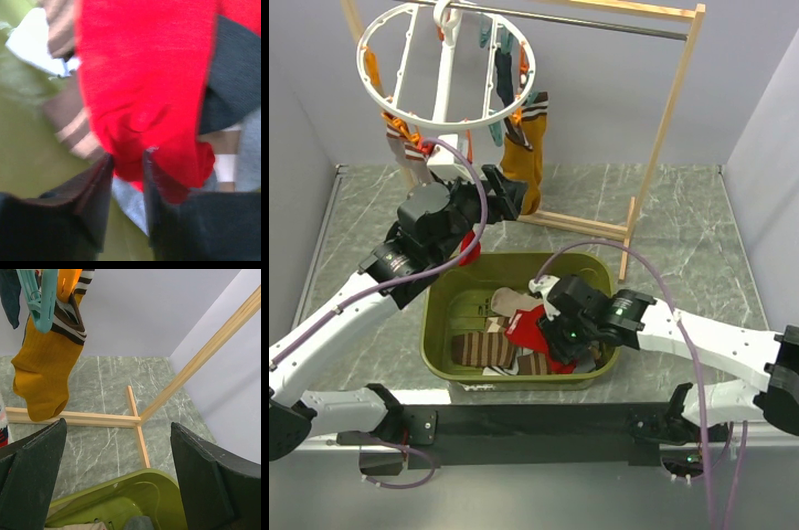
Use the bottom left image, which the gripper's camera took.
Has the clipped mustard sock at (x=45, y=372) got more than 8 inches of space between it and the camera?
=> Yes.
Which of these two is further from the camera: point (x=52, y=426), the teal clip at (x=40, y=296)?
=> The teal clip at (x=40, y=296).
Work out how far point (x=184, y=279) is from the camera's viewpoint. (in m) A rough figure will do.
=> 0.62 metres.
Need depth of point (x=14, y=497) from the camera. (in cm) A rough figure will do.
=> 8 centimetres.
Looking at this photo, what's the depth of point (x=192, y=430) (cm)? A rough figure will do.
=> 74 centimetres.
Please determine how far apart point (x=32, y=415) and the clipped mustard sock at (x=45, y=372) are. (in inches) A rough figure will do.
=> 5 inches.
